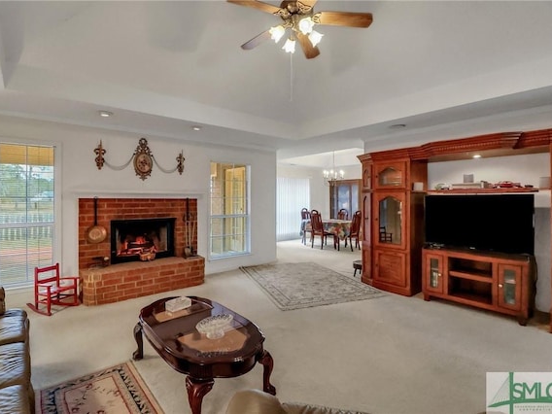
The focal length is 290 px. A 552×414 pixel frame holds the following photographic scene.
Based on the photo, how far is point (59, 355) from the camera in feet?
8.12

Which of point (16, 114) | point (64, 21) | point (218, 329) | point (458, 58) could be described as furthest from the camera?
point (16, 114)

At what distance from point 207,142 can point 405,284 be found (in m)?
3.88

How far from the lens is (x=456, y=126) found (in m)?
3.98

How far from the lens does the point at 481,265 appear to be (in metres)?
3.77

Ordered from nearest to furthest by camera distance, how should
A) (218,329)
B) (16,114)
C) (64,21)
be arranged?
(218,329), (64,21), (16,114)

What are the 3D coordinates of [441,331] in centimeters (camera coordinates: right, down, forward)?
(171, 129, 298)

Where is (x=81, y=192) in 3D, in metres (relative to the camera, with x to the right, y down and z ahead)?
(-2.60, -0.19, 3.82)

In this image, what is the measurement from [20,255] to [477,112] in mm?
5925

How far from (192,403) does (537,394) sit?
91.4 inches

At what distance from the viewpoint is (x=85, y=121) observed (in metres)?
3.82

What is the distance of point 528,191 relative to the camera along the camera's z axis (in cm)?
323

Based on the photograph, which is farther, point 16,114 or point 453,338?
point 16,114

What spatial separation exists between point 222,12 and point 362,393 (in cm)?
323

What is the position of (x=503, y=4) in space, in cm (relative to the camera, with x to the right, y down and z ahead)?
(180, -160, 227)

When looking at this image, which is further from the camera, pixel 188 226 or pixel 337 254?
pixel 337 254

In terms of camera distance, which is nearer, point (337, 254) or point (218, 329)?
point (218, 329)

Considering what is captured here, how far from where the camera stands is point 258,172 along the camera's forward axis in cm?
582

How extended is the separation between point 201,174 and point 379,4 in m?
3.61

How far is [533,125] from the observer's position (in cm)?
340

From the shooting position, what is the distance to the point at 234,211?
5.65 metres

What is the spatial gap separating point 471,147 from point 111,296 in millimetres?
4866

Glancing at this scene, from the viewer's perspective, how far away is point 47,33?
252 centimetres
